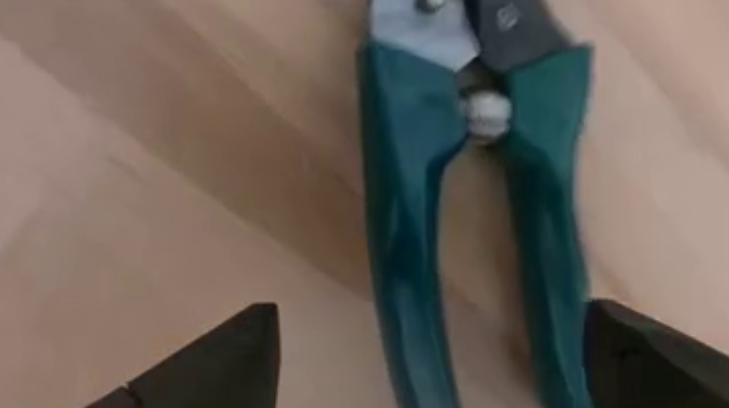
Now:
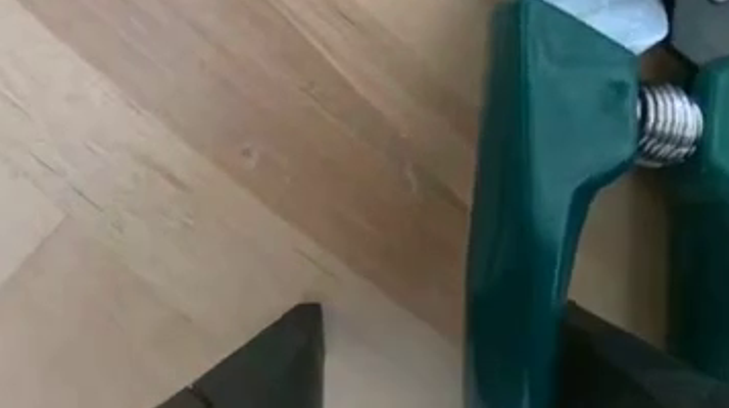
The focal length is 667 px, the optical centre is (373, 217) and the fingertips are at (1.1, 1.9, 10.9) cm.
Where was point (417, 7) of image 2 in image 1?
[302, 35]
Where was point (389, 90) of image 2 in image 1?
[287, 100]
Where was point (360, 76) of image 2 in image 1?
[265, 89]
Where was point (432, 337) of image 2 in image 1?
[344, 293]
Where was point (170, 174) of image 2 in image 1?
[125, 165]
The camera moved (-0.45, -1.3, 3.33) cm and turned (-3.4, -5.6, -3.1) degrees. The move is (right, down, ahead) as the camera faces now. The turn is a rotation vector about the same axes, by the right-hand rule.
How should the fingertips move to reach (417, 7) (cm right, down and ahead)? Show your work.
Same point in image 1: (302, 35)
Lens distortion: small
Corrected for the turn = (302, 35) rotated by (3.4, 5.6, 3.1) degrees = (378, -9)
Shift in x = 378 − 417 = -39 px
Pixels from centre = 378 − 373 = 5 px
Depth = (focal length × move right − pixels from centre × move ahead) / shift = (667 × (-0.45) − 5 × 3.33) / (-39) = (-300.15 − 16.65) / (-39) = -316.8 / (-39) = 8.1 cm
Right of the camera = (x − centre x) × depth / focal length = (417 − 373) × 8.1 / 667 = 0.5 cm
Down from the camera = (y − centre y) × depth / focal length = (7 − 217) × 8.1 / 667 = -2.6 cm
From the fingertips = (right, down, depth) − fingertips = (0.5, -2.6, 8.1) − (1.1, 1.9, 10.9) = (-0.6, -4.5, -2.8) cm
Between the fingers? no
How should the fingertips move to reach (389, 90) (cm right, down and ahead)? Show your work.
Same point in image 1: (287, 100)
Lens distortion: small
Corrected for the turn = (287, 100) rotated by (3.4, 5.6, 3.1) degrees = (360, 57)
Shift in y = 57 − 90 = -33 px
Pixels from centre = 57 − 217 = -160 px
Depth = (focal length × move down − pixels from centre × move ahead) / shift = (667 × (-1.3) − (-160) × 3.33) / (-33) = (-867.1 − (-532.8)) / (-33) = -334.3 / (-33) = 10.1 cm
Right of the camera = (x − centre x) × depth / focal length = (389 − 373) × 10.1 / 667 = 0.2 cm
Down from the camera = (y − centre y) × depth / focal length = (90 − 217) × 10.1 / 667 = -1.9 cm
From the fingertips = (right, down, depth) − fingertips = (0.2, -1.9, 10.1) − (1.1, 1.9, 10.9) = (-0.9, -3.8, -0.8) cm
Between the fingers? no
